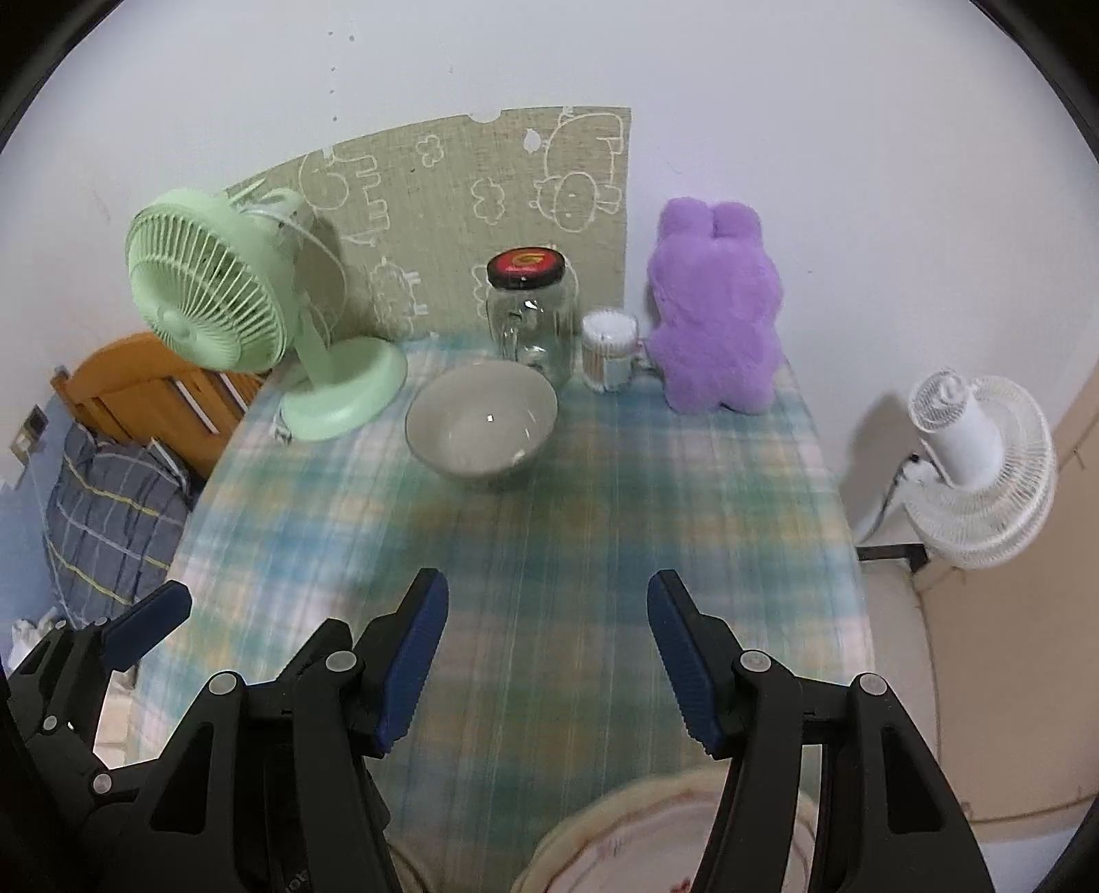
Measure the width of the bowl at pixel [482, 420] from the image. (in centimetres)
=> 12.6 centimetres
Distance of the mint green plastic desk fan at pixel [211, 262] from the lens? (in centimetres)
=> 21.1 centimetres
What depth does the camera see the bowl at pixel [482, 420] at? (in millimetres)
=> 382 millimetres
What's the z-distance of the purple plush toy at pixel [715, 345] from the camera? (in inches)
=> 14.3 inches
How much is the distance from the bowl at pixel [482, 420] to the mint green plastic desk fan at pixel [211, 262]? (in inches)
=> 10.9 inches
